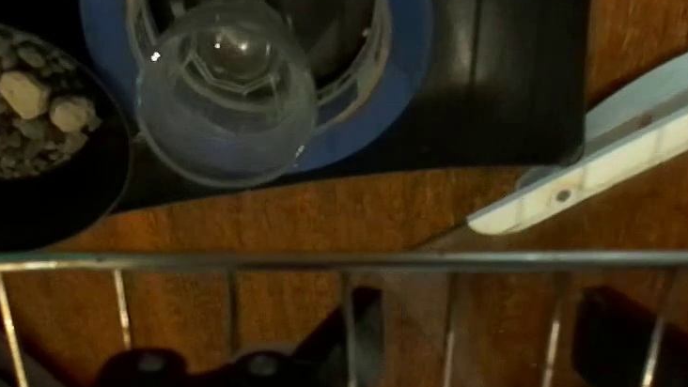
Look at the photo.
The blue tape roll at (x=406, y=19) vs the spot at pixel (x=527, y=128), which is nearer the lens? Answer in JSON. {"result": "blue tape roll at (x=406, y=19)"}
